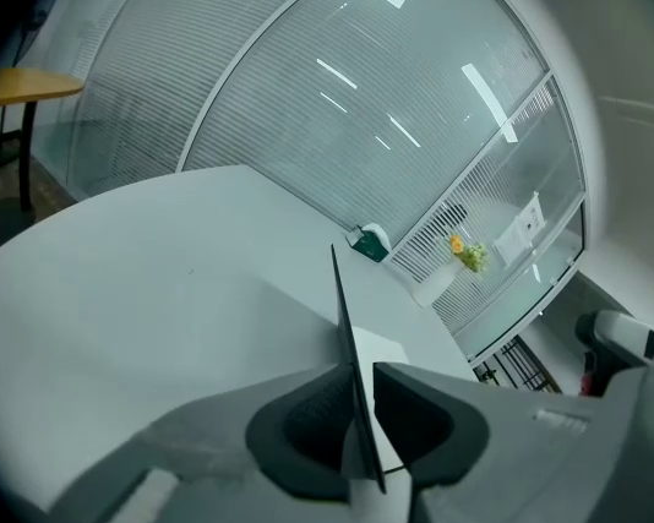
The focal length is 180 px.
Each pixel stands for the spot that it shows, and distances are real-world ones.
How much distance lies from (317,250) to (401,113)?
663 millimetres

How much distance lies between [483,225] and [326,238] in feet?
2.993

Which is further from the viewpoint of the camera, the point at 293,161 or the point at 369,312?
the point at 293,161

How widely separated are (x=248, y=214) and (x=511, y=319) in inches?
93.18

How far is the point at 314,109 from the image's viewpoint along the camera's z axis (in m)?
0.604

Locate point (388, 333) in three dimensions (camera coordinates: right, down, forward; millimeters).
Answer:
(126, 151, 351)

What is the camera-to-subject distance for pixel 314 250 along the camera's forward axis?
460 mm

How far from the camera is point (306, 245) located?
0.458 m

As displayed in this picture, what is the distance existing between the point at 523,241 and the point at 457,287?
60.4 centimetres

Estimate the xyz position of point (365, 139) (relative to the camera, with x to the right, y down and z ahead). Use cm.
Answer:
(14.1, -49.6, 65.6)

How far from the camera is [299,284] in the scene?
1.040ft

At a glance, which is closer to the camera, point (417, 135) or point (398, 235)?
point (417, 135)

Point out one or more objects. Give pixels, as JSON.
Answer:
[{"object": "black cover", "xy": [355, 374]}]

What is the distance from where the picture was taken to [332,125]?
24.96 inches

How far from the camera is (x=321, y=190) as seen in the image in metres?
0.764

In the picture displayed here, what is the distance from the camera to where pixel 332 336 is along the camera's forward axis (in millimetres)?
261

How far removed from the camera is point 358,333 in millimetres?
279

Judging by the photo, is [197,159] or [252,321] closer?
[252,321]
